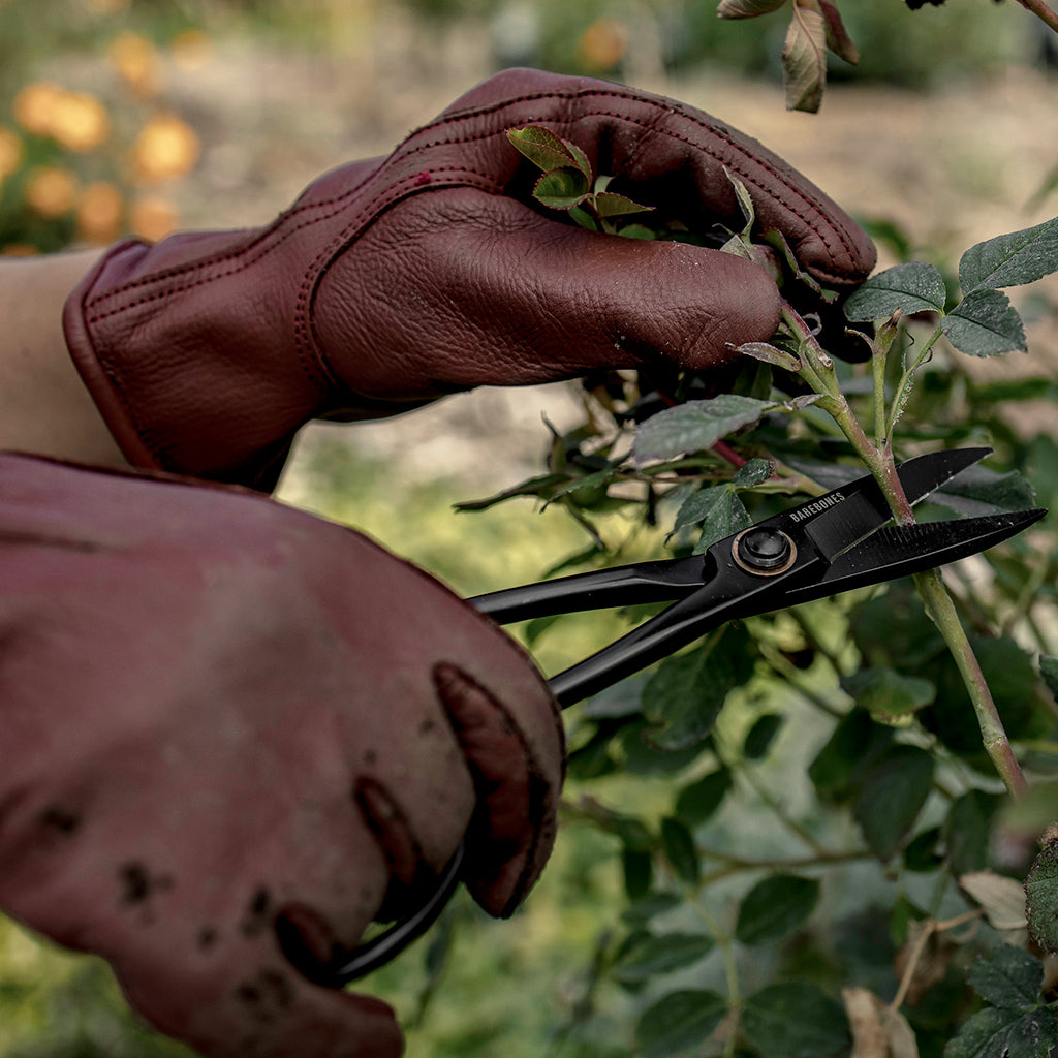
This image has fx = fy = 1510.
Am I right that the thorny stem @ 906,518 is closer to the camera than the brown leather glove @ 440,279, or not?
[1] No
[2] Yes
[2] Yes
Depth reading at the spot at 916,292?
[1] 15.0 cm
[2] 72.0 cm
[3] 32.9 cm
[3] 32.9 cm
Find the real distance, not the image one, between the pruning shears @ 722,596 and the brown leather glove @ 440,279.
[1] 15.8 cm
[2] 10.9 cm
[2] 10.9 cm
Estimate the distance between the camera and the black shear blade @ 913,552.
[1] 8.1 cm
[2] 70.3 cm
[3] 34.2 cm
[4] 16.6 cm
[3] 34.2 cm
